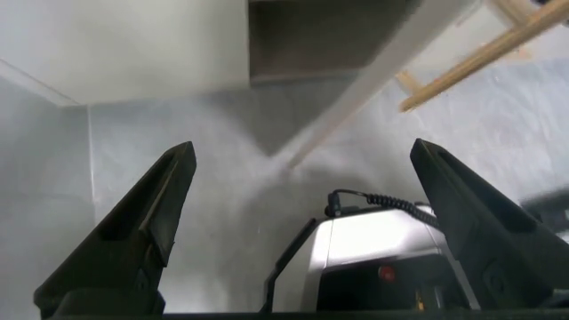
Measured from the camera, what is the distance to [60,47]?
1.416ft

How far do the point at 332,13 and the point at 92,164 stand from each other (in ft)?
2.33

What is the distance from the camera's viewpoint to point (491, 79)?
0.93 metres

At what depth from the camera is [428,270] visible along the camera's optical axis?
553 mm

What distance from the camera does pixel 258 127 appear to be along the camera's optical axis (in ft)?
2.61

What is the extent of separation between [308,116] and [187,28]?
1.452 feet

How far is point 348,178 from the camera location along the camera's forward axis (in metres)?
0.81

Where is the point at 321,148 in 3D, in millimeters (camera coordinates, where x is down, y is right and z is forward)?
(-43, 106, 811)

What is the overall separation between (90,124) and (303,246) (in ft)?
2.02

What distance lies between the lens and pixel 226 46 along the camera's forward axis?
19.81 inches

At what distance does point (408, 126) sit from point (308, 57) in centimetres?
37.1

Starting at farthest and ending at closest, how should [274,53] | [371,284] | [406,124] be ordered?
[406,124] > [274,53] > [371,284]

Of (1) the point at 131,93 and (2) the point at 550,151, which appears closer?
(1) the point at 131,93

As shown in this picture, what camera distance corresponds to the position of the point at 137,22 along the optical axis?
0.41 metres

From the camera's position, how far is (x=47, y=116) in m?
0.59

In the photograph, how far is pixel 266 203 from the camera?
0.77 m

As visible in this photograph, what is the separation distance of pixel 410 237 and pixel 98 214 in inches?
28.44

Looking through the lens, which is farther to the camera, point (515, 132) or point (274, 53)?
point (515, 132)

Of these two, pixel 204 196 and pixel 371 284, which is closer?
pixel 371 284

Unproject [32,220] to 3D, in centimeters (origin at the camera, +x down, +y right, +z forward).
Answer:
(10.3, -45.8, 52.6)

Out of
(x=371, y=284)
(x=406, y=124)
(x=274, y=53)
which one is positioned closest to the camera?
(x=371, y=284)

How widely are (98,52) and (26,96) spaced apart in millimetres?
208

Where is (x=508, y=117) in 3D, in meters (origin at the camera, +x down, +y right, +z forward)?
(-0.145, 0.716, 0.910)
